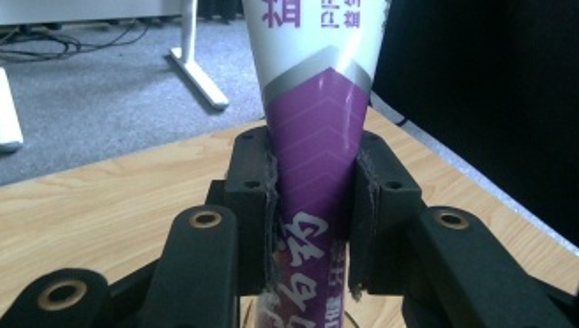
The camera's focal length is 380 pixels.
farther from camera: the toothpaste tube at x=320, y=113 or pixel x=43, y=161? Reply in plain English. Farther: pixel x=43, y=161
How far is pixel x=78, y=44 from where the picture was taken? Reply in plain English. About 66 inches from the camera.
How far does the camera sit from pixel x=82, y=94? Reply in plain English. Looks like 56 inches.
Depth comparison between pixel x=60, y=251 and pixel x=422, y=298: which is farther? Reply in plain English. That would be pixel x=60, y=251.
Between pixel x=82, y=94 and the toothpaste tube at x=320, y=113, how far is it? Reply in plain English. Around 62 inches, point to point.
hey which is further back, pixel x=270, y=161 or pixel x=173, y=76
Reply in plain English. Farther: pixel x=173, y=76
